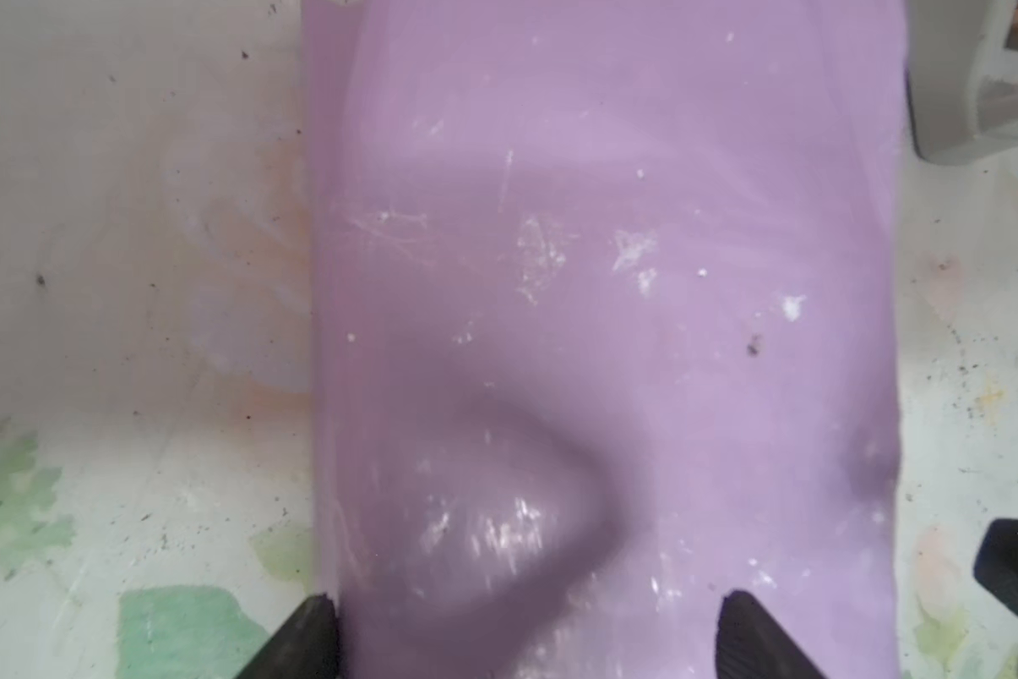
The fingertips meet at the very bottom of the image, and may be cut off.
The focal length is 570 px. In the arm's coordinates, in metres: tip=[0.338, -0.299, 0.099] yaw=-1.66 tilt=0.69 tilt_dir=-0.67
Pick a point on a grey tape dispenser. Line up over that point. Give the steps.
Grey tape dispenser: at (970, 9)
Going straight down, the gripper lands at: (516, 624)
Error right in the picture ≈ 0.240 m
Error up in the picture ≈ 0.188 m
Picture right, in the arm's axes = (cos(yaw), sin(yaw)) = (cos(-1.66), sin(-1.66)) = (-0.089, -0.996)
Picture up, in the arm's axes = (-sin(yaw), cos(yaw)) = (0.996, -0.089)
Move = error right * picture right + error up * picture up = 0.240 * (-0.089, -0.996) + 0.188 * (0.996, -0.089) = (0.166, -0.256) m
Target = tip + move = (0.338, -0.299) + (0.166, -0.256) = (0.504, -0.555) m
Length of the move = sqrt(0.166^2 + (-0.256)^2) = 0.305 m
Lined up before moving (within 0.02 m)? 0.305 >= 0.02, so no
